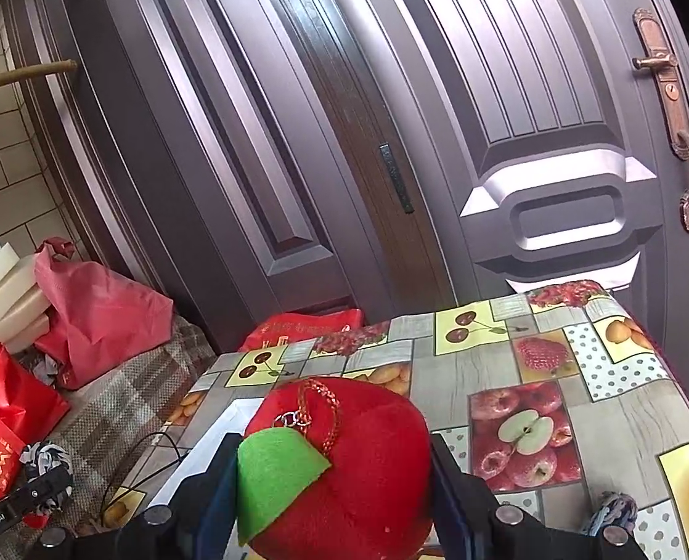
i need the depth for the red plush apple at pixel x=344, y=480
a: 15.5 cm
b: 5.0 cm
c: 8.8 cm
d: 2.8 cm
c: 8.8 cm
Would you say the spot at pixel x=282, y=146 is behind the spot at pixel x=468, y=125, depth-wise, from the camera's view?
a: No
b: Yes
b: Yes
From the camera's point of view, which is nearer: the spot at pixel x=338, y=509 or the spot at pixel x=127, y=160?
a: the spot at pixel x=338, y=509
b: the spot at pixel x=127, y=160
a: the spot at pixel x=338, y=509
What distance is the spot at pixel x=286, y=323 from the camera at?
a: 220.0 cm
b: 106.4 cm
c: 51.4 cm
d: 455.0 cm
b: 106.4 cm
Is the spot at pixel x=204, y=483 less than 5 cm away from where the picture was taken?
a: No
b: Yes
a: No
What depth does the camera see the spot at pixel x=55, y=139 at?
a: 79.5 cm
b: 53.5 cm
a: 79.5 cm
Tell me the distance between the spot at pixel x=55, y=139 and the red plush apple at pixel x=344, y=480.
a: 250.5 cm
b: 117.6 cm
b: 117.6 cm
Not the pixel distance, the real one: how far is the spot at pixel x=127, y=160 from the spot at pixel x=204, y=483?
a: 47.8 cm
b: 98.3 cm
b: 98.3 cm
